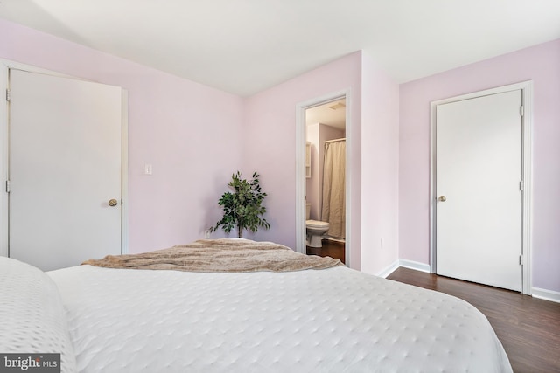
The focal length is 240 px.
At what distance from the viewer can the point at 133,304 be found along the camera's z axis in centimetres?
96

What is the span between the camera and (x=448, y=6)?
1818 millimetres

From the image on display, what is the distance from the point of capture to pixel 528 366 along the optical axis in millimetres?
1456

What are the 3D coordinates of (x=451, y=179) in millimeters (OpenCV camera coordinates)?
(2016, -82, 2795)

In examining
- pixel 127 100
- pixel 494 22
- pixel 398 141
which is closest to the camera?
pixel 494 22

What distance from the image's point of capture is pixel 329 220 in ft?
15.6

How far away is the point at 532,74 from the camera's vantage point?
2326mm

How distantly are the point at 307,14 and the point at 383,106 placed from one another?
143cm

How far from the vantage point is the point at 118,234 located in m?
2.43

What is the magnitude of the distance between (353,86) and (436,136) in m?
1.30

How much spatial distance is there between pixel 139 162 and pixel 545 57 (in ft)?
13.9

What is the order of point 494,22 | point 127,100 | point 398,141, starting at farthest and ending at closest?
point 398,141 > point 127,100 > point 494,22

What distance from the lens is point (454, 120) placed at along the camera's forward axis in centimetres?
277

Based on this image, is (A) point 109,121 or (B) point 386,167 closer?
(A) point 109,121

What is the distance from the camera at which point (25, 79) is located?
2.02 meters

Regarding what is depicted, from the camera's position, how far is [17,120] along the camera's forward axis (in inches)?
78.3

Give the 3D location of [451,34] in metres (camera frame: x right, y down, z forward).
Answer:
(1.55, -1.38, 2.16)

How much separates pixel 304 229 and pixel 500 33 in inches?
106

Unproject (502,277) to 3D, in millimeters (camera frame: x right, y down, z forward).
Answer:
(2323, 949, 2486)

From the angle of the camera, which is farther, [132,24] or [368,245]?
[368,245]

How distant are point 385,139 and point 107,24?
2965mm

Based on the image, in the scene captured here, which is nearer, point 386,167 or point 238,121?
point 386,167

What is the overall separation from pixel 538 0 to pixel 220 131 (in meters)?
3.30
